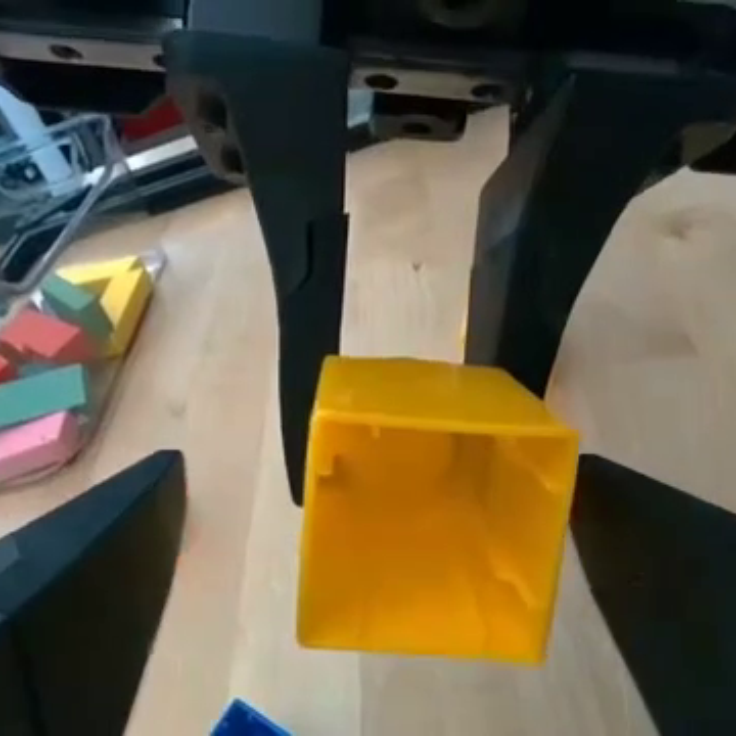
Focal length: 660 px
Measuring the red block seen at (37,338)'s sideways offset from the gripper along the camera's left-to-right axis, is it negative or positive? Negative.
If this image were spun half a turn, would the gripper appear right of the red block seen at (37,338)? No.
